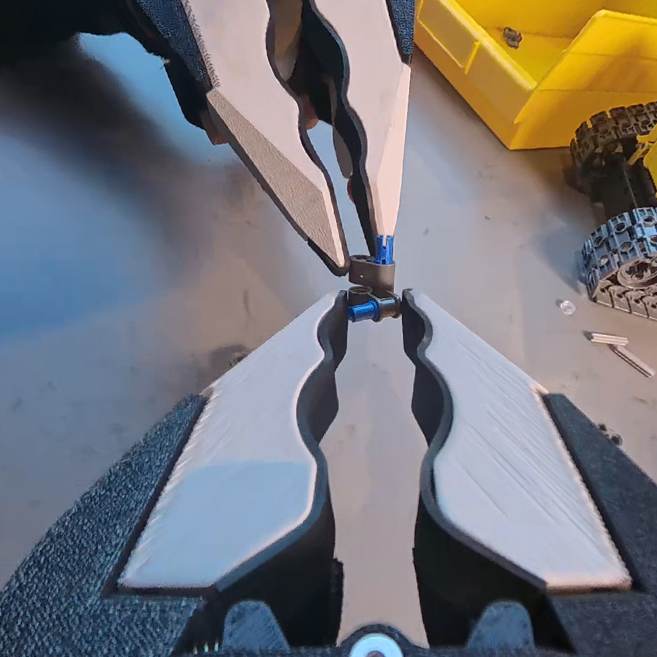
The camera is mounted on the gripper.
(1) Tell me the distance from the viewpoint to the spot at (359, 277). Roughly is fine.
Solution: approximately 15cm
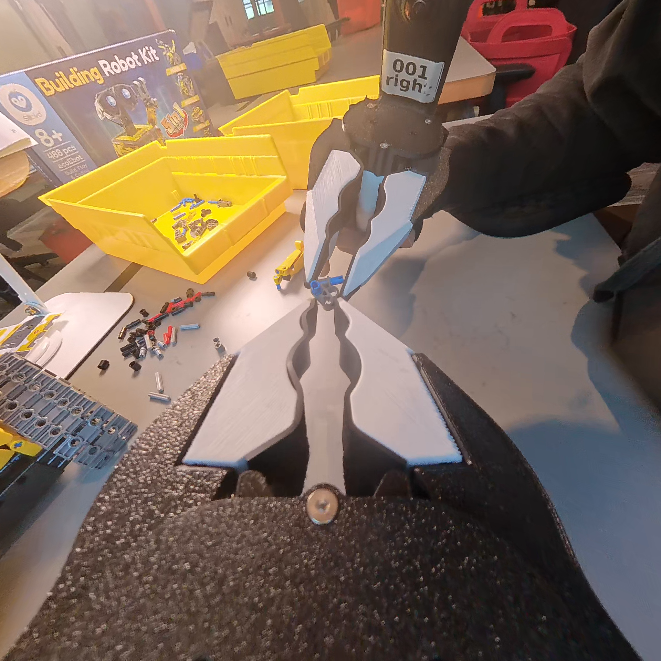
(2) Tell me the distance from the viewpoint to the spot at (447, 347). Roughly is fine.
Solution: approximately 23cm
